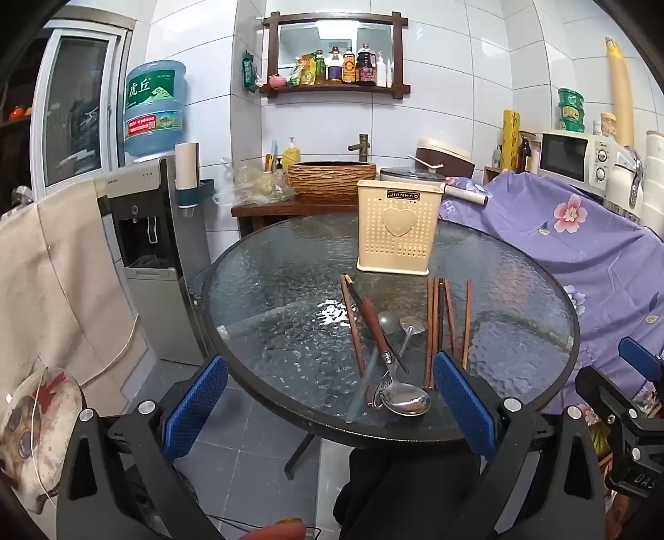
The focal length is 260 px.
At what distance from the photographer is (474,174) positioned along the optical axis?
1.242 metres

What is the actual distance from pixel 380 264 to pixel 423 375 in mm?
242

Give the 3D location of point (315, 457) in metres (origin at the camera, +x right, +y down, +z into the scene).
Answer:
(-0.059, 0.632, 0.748)

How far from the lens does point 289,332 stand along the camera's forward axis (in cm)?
31.9

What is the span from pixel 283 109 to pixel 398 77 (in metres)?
0.640

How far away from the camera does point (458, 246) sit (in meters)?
0.587

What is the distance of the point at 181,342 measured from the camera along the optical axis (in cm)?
100.3

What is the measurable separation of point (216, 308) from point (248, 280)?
0.302ft

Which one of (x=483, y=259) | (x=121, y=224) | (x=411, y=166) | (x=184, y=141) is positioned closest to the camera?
(x=483, y=259)

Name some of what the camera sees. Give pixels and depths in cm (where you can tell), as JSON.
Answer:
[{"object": "purple floral cloth", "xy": [581, 233]}, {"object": "microwave", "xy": [575, 156]}, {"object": "wood-handled utensil", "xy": [374, 322], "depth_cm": 29.9}, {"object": "round glass table", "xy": [270, 291]}, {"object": "cream perforated utensil holder", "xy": [397, 227], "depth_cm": 41.1}, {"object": "basin", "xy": [332, 179], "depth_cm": 91.2}]

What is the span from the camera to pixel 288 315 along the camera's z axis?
0.352 m

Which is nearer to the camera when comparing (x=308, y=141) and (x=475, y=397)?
(x=475, y=397)

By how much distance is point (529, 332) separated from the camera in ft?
0.973

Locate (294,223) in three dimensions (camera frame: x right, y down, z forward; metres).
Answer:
(-0.111, -0.167, 0.741)

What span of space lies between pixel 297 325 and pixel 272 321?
3.7 centimetres

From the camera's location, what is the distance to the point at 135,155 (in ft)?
2.219

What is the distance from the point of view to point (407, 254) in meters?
0.434

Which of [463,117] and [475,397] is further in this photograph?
[463,117]
